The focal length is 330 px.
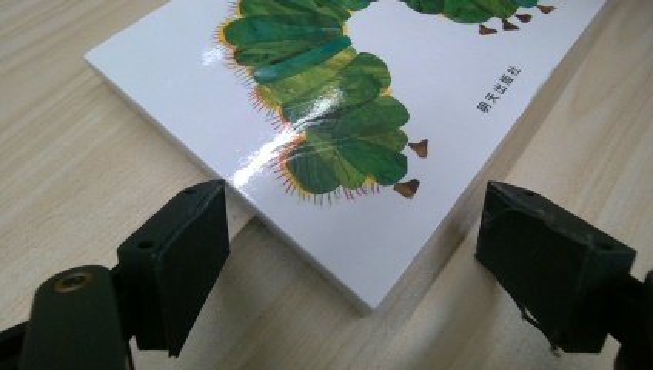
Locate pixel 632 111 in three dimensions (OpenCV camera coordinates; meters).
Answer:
(0.116, -0.027, 0.125)

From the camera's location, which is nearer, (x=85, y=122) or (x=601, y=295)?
(x=601, y=295)

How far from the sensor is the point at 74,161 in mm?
116

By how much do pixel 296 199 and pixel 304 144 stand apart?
0.060 ft

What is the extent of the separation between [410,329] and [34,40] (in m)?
0.186

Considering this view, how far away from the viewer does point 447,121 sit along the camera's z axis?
10.4 centimetres

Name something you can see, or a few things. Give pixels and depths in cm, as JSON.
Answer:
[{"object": "book", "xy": [362, 85], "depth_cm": 11.3}]

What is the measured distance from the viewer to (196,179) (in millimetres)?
102

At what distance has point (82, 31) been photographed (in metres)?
0.144

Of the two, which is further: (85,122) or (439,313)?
(85,122)

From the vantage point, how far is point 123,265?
62mm

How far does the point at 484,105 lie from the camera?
10.8 centimetres

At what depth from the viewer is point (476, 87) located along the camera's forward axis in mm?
113

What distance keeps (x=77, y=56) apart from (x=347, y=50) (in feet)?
0.368

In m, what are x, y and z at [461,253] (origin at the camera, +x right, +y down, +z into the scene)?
(0.041, 0.021, 0.099)

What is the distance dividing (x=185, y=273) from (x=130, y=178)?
60mm

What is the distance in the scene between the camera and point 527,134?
0.389 feet
